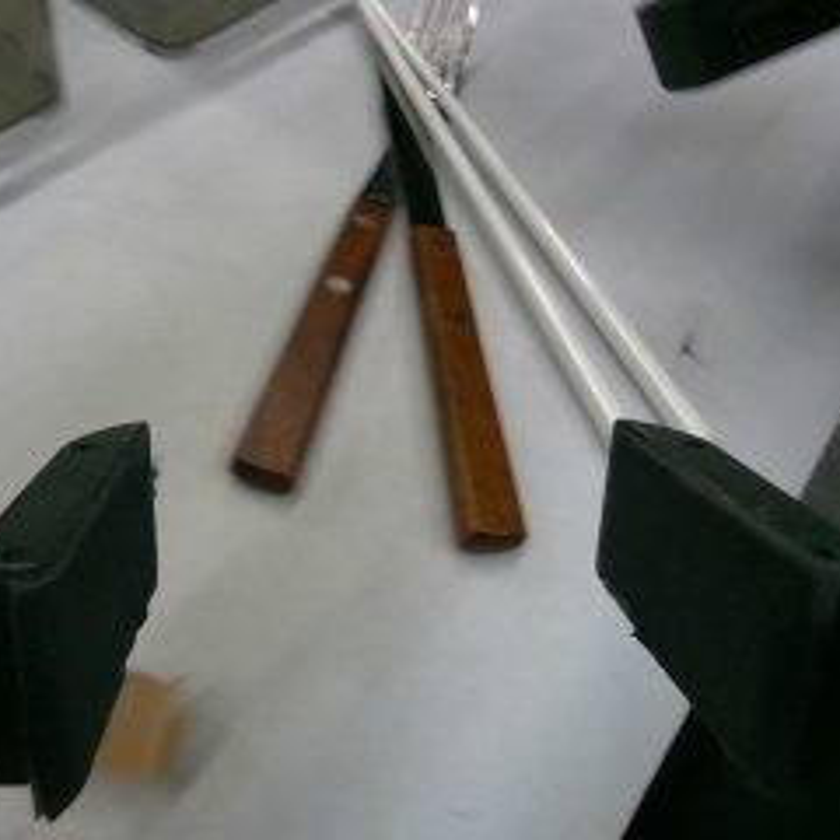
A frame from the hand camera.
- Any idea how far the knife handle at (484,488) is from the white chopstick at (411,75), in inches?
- I'd say 6.4 inches.
